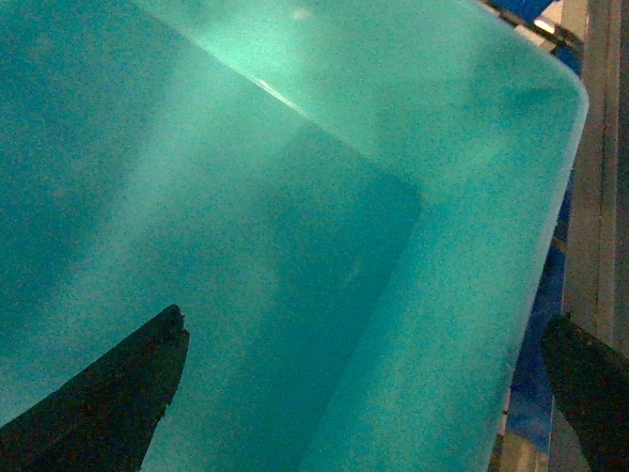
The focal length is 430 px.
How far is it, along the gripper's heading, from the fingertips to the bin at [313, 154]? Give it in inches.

roughly 5.2 inches

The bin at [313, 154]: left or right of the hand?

left

